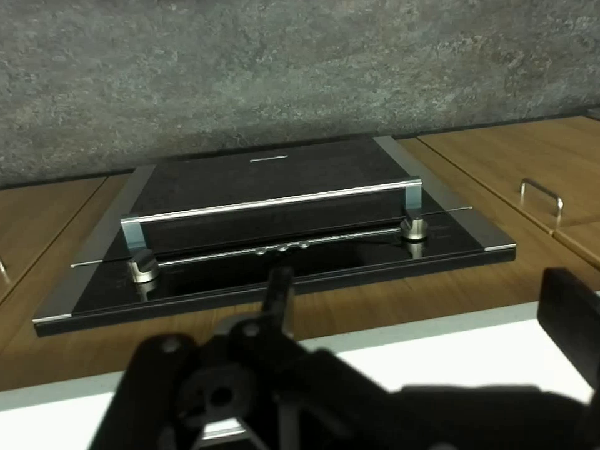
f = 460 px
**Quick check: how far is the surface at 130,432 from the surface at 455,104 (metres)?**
About 1.3 m.

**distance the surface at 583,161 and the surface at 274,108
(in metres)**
About 0.7 m.

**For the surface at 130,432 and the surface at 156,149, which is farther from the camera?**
The surface at 156,149.

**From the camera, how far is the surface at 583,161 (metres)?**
About 0.8 m.

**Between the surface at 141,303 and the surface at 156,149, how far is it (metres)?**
About 0.8 m.

